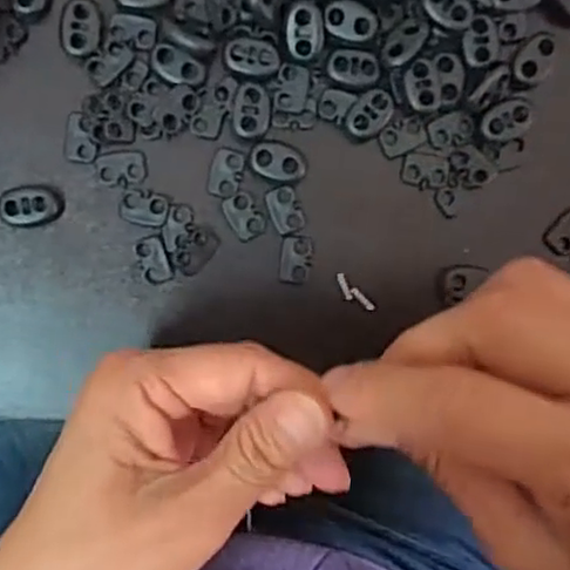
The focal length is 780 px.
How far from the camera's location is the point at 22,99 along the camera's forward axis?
298 mm

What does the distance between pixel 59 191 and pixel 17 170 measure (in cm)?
1.7

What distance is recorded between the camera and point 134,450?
227 millimetres

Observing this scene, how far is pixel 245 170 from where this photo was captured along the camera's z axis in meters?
0.303

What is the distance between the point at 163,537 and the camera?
0.215 meters

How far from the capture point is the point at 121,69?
0.298 metres

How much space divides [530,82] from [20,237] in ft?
0.671

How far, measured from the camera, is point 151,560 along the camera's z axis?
21.9cm

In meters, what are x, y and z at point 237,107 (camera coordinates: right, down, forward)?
(-0.018, -0.067, 0.300)

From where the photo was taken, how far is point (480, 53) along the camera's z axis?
0.305m

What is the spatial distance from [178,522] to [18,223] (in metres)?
0.140

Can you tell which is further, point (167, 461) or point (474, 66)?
point (474, 66)

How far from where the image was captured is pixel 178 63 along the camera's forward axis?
0.977 feet

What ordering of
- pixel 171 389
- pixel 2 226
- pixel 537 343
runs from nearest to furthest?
pixel 537 343
pixel 171 389
pixel 2 226

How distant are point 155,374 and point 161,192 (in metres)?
0.094

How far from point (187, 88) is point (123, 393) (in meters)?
0.126

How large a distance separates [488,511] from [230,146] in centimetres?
16.8

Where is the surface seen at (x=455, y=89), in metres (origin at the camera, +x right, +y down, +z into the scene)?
(0.065, -0.074, 0.303)

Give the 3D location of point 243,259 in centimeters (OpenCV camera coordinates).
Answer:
(-1.6, -1.0, 30.6)

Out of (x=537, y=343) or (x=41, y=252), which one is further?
(x=41, y=252)

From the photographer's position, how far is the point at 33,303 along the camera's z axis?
0.299 meters

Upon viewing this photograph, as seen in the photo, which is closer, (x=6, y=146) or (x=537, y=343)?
(x=537, y=343)

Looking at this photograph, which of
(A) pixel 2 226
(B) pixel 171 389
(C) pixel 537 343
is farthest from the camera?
(A) pixel 2 226
